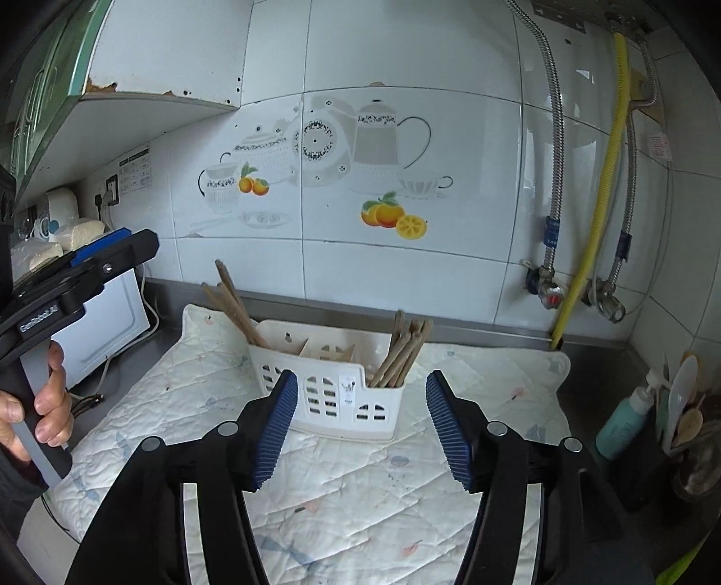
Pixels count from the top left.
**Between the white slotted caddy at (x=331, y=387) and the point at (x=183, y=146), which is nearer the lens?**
It's the white slotted caddy at (x=331, y=387).

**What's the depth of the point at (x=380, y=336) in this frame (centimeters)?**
34.5 centimetres, roughly.

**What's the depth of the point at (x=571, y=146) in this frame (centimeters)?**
Estimated at 26.8 centimetres.

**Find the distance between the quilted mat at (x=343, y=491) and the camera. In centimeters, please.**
Approximately 28.1 centimetres.

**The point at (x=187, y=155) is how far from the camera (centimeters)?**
The point at (x=187, y=155) sits about 42.0 centimetres away.

